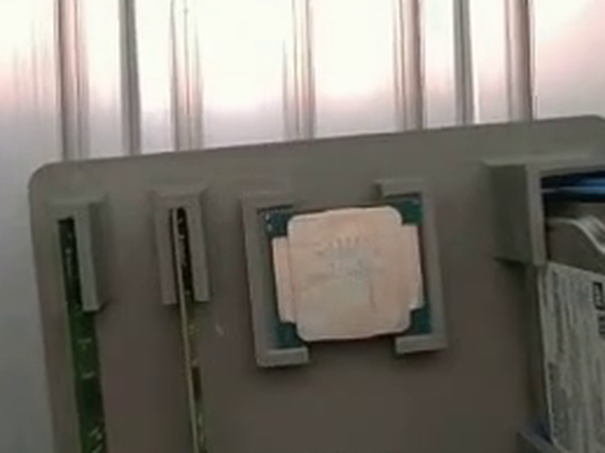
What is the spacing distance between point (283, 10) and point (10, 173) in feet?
0.368

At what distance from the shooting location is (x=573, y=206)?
27.5 centimetres

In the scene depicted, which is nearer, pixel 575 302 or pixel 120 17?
pixel 575 302

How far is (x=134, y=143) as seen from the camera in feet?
1.063

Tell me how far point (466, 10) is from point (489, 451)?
0.515 feet

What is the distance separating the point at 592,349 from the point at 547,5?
13.5 cm

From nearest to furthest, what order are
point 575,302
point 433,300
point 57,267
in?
point 575,302
point 57,267
point 433,300

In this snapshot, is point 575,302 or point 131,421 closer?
point 575,302

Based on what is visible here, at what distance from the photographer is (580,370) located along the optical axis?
0.892 feet

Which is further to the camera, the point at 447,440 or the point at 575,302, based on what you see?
the point at 447,440

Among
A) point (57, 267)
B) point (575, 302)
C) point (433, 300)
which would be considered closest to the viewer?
point (575, 302)

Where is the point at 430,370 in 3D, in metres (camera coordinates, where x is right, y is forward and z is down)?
(0.045, 0.323, 0.050)

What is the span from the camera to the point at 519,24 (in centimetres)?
33.2

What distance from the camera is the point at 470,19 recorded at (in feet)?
1.081

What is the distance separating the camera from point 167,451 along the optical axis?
0.318 meters

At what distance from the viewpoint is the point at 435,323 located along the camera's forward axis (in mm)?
313

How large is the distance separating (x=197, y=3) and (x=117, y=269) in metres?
0.098

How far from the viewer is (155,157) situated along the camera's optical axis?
31.7 cm

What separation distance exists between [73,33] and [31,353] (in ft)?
0.373

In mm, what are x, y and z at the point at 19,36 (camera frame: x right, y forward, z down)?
(-99, 320, -67)

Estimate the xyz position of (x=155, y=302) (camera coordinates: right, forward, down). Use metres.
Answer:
(-0.051, 0.316, 0.026)

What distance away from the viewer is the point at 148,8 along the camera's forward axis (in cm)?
32.2
